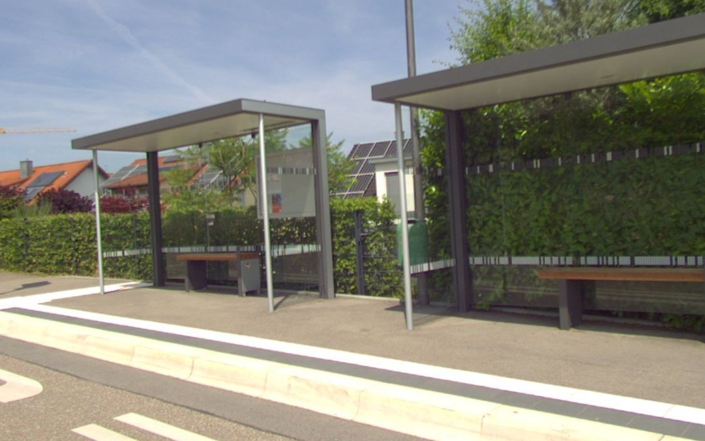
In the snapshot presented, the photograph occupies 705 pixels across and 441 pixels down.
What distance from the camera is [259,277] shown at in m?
9.88

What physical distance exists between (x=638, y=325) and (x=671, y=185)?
1413 mm

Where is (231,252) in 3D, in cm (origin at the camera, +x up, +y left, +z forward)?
(-51, 200, 1056)

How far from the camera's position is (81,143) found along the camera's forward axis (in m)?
10.2

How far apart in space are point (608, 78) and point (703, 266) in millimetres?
2071

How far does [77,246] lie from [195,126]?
280 inches

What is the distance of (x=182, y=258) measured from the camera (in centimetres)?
1046

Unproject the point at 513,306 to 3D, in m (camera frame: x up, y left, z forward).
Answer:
(-1.09, -2.07, 8.61)

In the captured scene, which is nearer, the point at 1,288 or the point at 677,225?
the point at 677,225

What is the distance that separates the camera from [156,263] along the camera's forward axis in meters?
12.8

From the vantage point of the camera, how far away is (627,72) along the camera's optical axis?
22.5 ft

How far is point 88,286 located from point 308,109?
6575 mm

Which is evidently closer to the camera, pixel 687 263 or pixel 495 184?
pixel 687 263

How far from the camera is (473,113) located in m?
7.94

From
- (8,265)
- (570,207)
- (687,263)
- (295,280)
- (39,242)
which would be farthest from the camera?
(8,265)

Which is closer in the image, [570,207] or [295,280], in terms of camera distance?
[570,207]

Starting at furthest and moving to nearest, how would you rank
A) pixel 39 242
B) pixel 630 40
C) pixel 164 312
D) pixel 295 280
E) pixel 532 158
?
pixel 39 242 → pixel 295 280 → pixel 164 312 → pixel 532 158 → pixel 630 40

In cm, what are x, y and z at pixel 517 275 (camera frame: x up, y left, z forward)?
(-61, -187, 761)

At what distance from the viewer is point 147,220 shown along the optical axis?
12843 mm

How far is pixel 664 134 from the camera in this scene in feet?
21.5

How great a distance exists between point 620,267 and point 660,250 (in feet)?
1.32

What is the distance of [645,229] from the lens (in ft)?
22.0

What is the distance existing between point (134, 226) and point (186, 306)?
456cm
